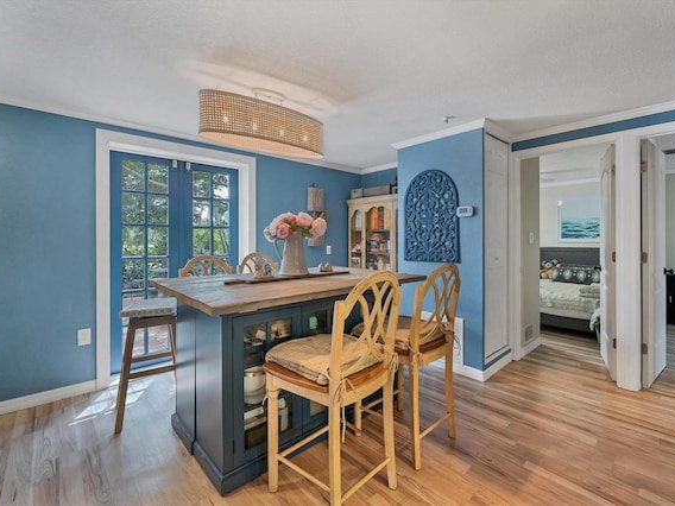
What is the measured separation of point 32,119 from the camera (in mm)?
2549

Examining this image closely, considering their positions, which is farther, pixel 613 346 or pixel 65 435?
pixel 613 346

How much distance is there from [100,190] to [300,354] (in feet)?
7.67

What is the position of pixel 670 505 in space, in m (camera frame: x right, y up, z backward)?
(1.51, -1.14, -1.49)

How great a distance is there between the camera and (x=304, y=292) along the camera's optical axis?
166cm

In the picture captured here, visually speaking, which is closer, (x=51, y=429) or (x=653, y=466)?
(x=653, y=466)

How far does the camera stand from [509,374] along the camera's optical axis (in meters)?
2.98

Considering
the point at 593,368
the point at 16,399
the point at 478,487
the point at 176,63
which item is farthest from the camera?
the point at 593,368

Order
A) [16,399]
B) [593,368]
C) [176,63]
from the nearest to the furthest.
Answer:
[176,63] < [16,399] < [593,368]

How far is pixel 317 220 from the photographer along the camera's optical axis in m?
2.19

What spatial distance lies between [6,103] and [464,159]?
11.4 ft

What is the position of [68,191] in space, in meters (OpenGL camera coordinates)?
(-2.06, 0.47, -2.68)

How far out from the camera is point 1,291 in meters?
2.45

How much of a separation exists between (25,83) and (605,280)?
4600mm

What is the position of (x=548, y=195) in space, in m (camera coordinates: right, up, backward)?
(3.69, 1.01, -5.83)

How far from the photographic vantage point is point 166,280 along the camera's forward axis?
2.10 m

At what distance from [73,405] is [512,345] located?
148 inches

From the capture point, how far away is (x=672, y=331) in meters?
4.14

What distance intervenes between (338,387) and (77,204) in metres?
2.59

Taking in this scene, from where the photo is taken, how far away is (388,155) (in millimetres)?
4037

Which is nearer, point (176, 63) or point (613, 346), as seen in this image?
point (176, 63)

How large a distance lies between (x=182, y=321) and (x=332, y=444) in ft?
3.92

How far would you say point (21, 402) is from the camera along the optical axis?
2505 mm
